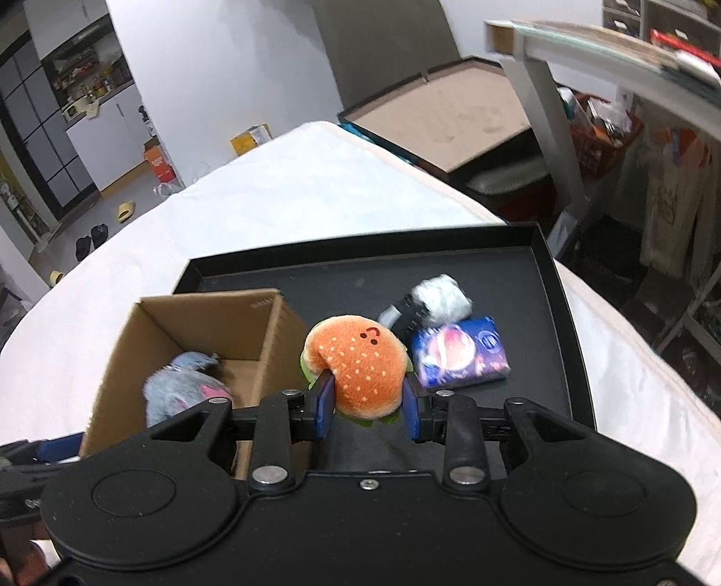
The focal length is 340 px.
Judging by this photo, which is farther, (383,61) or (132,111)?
(132,111)

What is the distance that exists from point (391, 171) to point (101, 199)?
2.693 m

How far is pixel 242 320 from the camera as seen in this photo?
23.7 centimetres

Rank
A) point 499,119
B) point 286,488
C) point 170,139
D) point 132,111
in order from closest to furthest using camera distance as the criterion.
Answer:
1. point 286,488
2. point 499,119
3. point 170,139
4. point 132,111

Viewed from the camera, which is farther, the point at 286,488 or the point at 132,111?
the point at 132,111

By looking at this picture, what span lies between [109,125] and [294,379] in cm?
268.5

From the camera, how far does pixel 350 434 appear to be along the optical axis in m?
0.241

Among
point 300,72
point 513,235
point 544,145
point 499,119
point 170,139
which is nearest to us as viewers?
point 513,235

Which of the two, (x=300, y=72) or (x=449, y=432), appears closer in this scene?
(x=449, y=432)

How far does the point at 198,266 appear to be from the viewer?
0.371m

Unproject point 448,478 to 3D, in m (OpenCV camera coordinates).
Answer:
(0.017, 0.037, 0.061)

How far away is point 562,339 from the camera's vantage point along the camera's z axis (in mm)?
246

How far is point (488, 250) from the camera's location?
32.1 cm

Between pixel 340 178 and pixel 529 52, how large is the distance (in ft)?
1.024

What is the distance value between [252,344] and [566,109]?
45.5 centimetres

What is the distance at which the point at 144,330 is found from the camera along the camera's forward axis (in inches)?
9.55

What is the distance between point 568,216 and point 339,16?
0.641 m

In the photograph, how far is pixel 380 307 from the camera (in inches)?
12.09

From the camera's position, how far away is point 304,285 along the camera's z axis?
34.2 cm

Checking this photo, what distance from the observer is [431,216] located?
372 mm

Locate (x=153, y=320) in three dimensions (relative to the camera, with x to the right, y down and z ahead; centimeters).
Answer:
(-18.6, 2.0, 25.2)

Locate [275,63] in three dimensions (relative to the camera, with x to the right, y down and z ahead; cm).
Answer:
(-40.6, -104.0, 118.9)

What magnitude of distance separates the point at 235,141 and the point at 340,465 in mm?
1443
